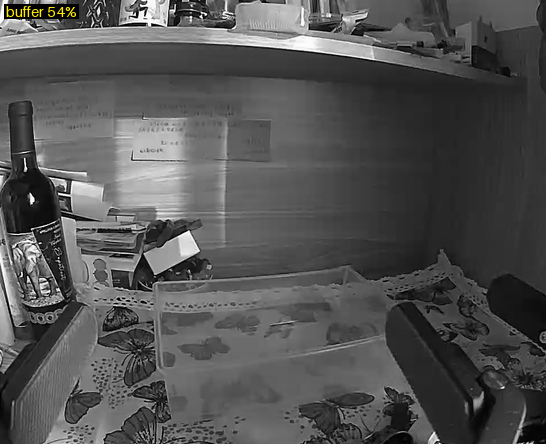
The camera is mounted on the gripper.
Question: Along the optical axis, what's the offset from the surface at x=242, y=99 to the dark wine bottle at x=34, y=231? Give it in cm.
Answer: Roughly -20.1 centimeters.

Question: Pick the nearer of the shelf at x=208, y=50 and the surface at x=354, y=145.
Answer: The shelf at x=208, y=50.

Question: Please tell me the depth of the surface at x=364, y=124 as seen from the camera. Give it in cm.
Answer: Roughly 54.7 centimeters.

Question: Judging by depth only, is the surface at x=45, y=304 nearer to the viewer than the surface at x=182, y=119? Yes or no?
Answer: Yes.

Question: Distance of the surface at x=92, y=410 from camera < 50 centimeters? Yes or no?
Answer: Yes.

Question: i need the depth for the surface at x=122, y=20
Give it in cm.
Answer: Roughly 26.8 centimeters.

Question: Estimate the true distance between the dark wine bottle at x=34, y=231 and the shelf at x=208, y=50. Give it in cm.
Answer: Roughly 24.9 centimeters.

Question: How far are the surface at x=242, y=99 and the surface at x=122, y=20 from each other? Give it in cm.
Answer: Roughly 24.1 centimeters.

